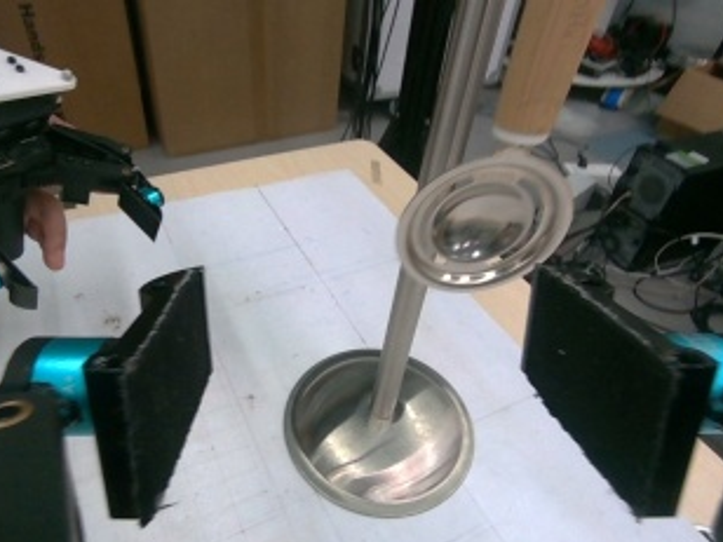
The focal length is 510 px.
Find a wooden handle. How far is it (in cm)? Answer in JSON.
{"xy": [519, 111], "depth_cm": 16.6}
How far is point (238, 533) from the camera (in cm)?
33.6
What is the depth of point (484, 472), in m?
0.38
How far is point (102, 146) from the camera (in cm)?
34.8
